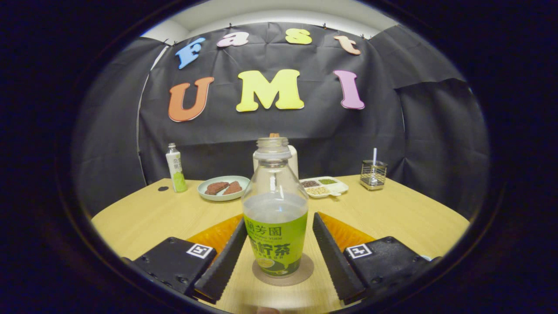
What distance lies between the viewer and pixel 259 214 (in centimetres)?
11.0

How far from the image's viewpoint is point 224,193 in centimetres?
42.4

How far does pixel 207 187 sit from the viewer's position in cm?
46.7

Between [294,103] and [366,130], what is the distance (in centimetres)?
43.4

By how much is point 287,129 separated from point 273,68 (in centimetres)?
41.4

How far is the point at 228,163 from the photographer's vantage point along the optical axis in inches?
25.54

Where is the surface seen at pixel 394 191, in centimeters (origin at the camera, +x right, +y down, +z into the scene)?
(40.4, 13.1, 37.5)

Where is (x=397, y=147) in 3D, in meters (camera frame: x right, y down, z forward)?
(0.745, -0.091, 0.678)

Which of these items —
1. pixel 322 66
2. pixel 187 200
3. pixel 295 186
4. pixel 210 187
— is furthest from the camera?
pixel 322 66

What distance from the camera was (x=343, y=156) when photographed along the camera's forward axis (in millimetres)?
682

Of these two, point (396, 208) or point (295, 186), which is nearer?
point (295, 186)

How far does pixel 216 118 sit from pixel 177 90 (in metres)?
0.413

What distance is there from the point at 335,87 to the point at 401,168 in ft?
2.419

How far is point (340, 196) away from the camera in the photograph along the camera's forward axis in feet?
1.349

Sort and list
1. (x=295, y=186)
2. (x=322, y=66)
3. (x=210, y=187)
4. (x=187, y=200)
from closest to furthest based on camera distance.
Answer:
(x=295, y=186) → (x=187, y=200) → (x=210, y=187) → (x=322, y=66)

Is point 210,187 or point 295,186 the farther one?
point 210,187

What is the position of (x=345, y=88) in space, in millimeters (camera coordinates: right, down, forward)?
(353, -458, 633)

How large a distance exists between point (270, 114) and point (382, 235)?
2.204ft

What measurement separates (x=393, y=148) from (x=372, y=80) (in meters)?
0.538

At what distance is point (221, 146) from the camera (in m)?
0.635

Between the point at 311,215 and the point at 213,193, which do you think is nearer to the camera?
the point at 311,215

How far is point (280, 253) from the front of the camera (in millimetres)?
112

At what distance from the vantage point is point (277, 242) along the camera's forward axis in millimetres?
109
